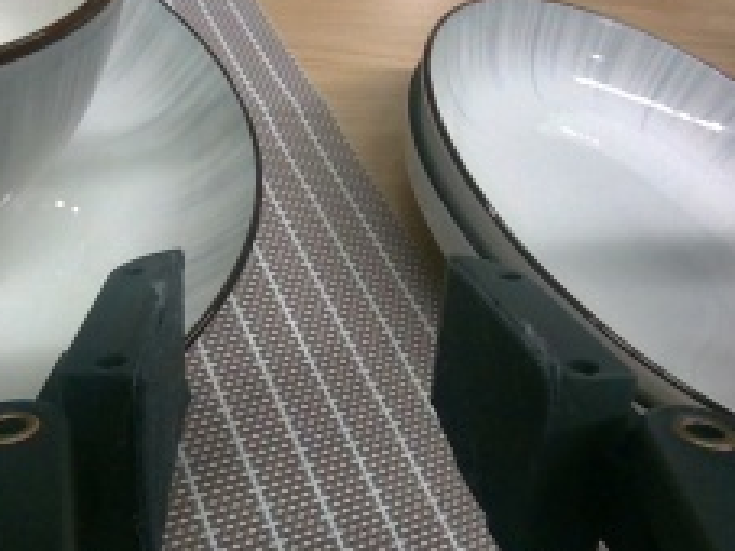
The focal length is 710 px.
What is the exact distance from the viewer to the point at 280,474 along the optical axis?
147mm

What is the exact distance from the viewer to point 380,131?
0.247 meters

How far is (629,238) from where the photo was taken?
0.819 feet

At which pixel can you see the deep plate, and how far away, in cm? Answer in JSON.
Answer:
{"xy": [681, 225], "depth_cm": 26.8}

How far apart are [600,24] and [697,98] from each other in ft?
0.154

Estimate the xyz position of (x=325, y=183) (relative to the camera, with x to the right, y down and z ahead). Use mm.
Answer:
(-14, -28, 216)

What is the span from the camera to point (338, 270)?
0.193 m

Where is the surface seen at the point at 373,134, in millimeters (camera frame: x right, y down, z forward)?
(1, -48, 244)

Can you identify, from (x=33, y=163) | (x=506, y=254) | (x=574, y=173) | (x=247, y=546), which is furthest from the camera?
(x=574, y=173)

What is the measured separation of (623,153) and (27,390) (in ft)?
0.756

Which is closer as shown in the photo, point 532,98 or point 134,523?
point 134,523

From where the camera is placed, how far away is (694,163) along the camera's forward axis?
0.285 meters

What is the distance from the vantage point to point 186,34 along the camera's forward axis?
18.2 cm

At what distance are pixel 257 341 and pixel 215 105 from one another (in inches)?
2.35

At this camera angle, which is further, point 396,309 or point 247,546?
point 396,309

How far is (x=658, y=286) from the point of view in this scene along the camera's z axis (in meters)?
0.238

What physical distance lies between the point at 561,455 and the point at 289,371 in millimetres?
104

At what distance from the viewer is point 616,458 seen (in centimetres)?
6.8
